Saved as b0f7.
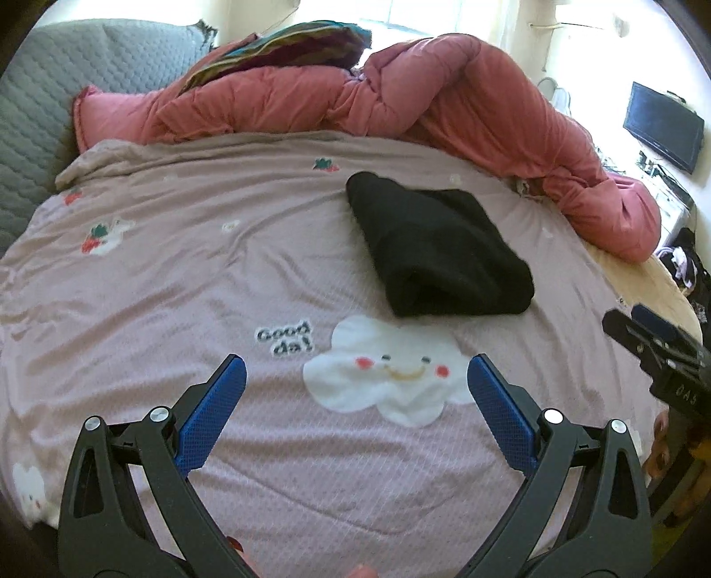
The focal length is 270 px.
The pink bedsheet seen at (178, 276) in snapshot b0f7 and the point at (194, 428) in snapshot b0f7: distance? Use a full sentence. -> As the crow flies, the pink bedsheet seen at (178, 276) in snapshot b0f7 to the point at (194, 428) in snapshot b0f7 is 24.7 centimeters.
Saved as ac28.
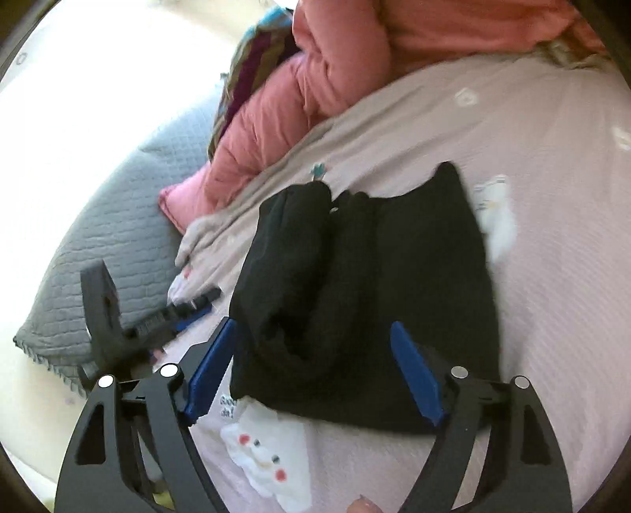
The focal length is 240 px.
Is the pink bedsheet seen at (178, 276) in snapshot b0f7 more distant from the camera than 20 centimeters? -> Yep
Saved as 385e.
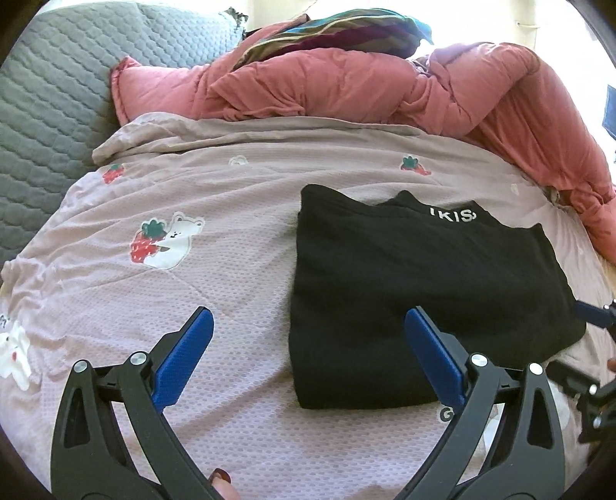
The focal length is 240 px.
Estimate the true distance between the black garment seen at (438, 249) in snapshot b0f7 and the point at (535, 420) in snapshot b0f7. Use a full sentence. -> The segment joining the black garment seen at (438, 249) in snapshot b0f7 and the point at (535, 420) in snapshot b0f7 has a length of 20.4 centimeters.
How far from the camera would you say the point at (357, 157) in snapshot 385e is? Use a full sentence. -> The distance from the camera to the point at (357, 157) in snapshot 385e is 38.7 centimeters.
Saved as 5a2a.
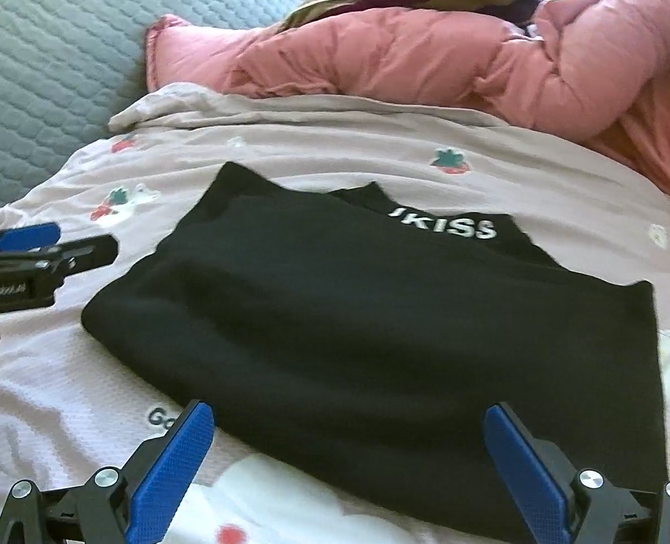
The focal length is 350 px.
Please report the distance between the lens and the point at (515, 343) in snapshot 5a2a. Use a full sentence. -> Measured from the camera, the point at (515, 343) in snapshot 5a2a is 17.9 centimeters away.
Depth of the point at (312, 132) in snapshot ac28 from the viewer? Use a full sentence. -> The point at (312, 132) in snapshot ac28 has a depth from the camera of 46.3 centimeters.
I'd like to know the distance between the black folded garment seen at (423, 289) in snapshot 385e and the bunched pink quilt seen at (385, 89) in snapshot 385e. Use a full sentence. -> A straight line from the black folded garment seen at (423, 289) in snapshot 385e to the bunched pink quilt seen at (385, 89) in snapshot 385e would be 43.4 centimeters long.
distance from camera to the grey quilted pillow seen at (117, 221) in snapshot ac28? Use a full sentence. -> The camera sees the grey quilted pillow seen at (117, 221) in snapshot ac28 at a depth of 75.4 centimeters.
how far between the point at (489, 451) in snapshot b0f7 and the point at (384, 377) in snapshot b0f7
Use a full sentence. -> A straight line from the point at (489, 451) in snapshot b0f7 to the point at (384, 377) in snapshot b0f7 would be 10.3 centimeters long.
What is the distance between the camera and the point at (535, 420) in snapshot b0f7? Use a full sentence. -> The estimated depth of the point at (535, 420) in snapshot b0f7 from the camera is 6.1 centimeters.
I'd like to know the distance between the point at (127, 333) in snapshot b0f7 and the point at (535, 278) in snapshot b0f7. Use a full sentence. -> Measured point to point, the point at (127, 333) in snapshot b0f7 and the point at (535, 278) in snapshot b0f7 are 50.5 centimeters apart.
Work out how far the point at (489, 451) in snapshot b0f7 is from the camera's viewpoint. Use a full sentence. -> From where the picture was taken, the point at (489, 451) in snapshot b0f7 is about 15.8 centimeters away.
